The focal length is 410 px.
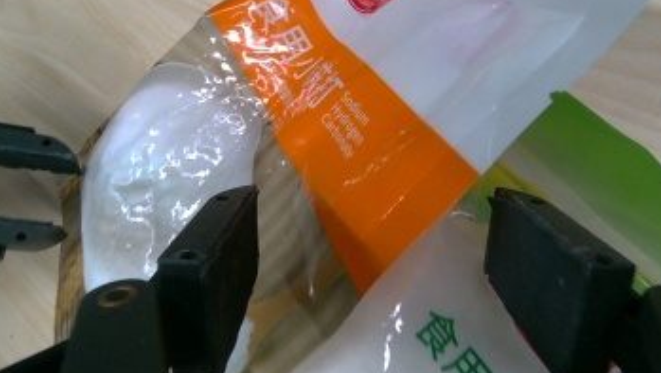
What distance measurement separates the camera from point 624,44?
140 mm

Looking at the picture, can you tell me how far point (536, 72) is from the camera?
0.270 ft

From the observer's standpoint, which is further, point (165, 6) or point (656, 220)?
point (165, 6)

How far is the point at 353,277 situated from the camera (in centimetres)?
9.5

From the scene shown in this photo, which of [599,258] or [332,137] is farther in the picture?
[332,137]

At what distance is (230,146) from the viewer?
14.4 centimetres

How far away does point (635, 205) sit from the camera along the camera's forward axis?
0.13 metres

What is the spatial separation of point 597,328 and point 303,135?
0.287 feet

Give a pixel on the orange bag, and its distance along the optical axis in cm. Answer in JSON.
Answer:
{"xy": [358, 116], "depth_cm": 11.4}

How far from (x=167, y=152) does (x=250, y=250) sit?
0.08 m

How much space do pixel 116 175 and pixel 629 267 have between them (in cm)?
15.2

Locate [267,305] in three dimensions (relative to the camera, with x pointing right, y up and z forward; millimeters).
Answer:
(-16, -31, 106)

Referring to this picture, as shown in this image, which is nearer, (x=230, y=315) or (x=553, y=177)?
(x=230, y=315)

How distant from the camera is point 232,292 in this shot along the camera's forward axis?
78 mm

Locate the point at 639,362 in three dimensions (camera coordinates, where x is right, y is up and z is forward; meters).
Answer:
(0.045, -0.026, 0.060)

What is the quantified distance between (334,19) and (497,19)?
0.08 metres

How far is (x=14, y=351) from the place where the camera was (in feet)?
0.61

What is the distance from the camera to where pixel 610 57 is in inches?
5.54
